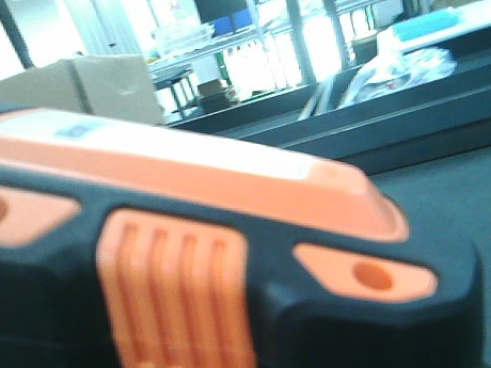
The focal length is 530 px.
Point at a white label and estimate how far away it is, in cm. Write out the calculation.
Location: (92, 132)
Opposite edges: (8, 119), (311, 166)
Size in pixels = sqrt((311 - 8)^2 + (166 - 119)^2) = 307 px
True size: about 5.3 cm
Depth = focal length * true size / size in pixels = 530 * 5.3 / 307 = 9.1 cm
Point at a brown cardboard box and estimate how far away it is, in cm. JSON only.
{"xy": [111, 85], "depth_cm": 91.5}
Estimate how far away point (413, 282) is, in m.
0.075
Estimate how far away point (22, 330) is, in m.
0.073
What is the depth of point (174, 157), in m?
0.085
